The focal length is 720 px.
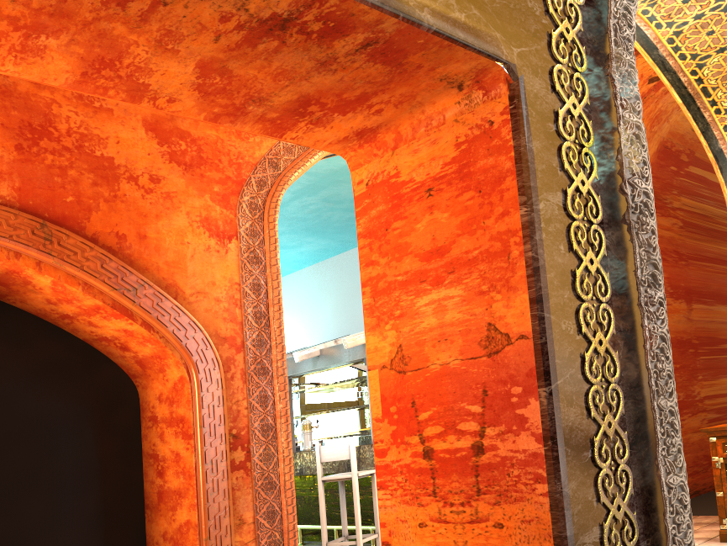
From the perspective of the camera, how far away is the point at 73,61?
2847 mm

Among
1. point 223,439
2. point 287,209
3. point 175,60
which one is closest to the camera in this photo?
point 175,60

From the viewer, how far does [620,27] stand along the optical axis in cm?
325

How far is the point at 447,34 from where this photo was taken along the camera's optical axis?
8.75ft

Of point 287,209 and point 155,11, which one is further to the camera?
point 287,209

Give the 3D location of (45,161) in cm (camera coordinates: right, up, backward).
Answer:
(-187, 65, -509)

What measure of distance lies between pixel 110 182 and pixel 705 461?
794cm

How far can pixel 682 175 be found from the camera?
9.92m

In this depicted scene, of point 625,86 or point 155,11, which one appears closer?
point 155,11

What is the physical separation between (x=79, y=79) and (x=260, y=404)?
9.81ft

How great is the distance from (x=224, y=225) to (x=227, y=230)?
39 mm

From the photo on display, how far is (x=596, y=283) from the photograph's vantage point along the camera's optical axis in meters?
2.91

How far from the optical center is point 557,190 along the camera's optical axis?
113 inches

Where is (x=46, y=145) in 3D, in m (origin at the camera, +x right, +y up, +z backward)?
(-1.87, 0.75, -5.11)

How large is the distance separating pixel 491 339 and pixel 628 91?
1.33 m

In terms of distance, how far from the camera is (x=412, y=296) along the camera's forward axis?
10.8ft

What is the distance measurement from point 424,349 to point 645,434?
1058 millimetres

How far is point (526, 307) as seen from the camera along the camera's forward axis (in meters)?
2.72

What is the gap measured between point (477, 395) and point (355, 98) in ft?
4.35

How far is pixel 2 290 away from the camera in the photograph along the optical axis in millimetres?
5338

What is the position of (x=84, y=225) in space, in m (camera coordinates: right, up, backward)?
(-1.68, 0.27, -5.12)

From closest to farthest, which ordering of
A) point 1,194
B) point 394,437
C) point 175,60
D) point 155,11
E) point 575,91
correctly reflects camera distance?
point 155,11, point 175,60, point 575,91, point 394,437, point 1,194

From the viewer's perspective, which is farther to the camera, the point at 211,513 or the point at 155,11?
the point at 211,513
